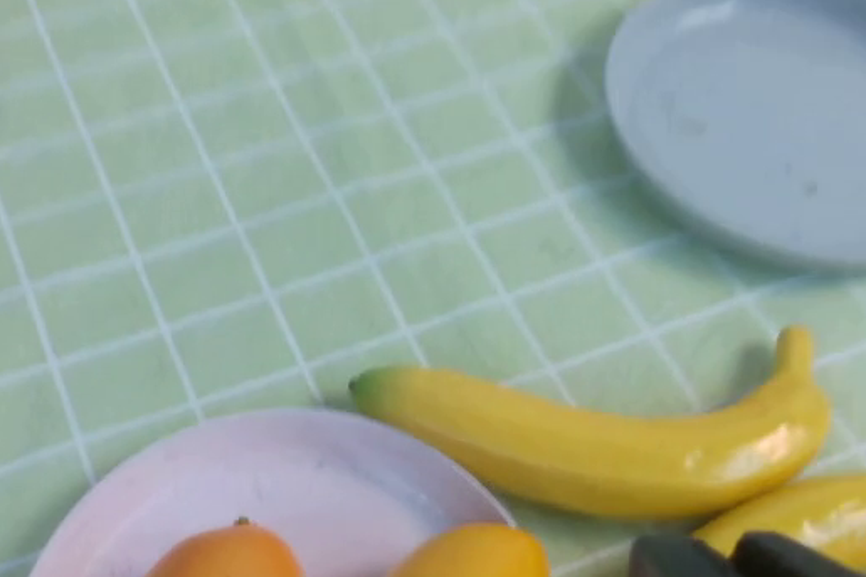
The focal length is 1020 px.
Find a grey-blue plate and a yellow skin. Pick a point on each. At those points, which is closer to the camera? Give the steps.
Grey-blue plate: at (739, 81), depth ≈ 50.4 cm
Yellow skin: at (604, 465), depth ≈ 36.5 cm
Comparison: 36.5 < 50.4
Closer to the camera: yellow skin
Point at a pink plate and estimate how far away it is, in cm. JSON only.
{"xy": [338, 481], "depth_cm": 39.5}
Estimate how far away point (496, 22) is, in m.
0.53
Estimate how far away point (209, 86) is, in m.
0.50
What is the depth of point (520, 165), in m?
0.48
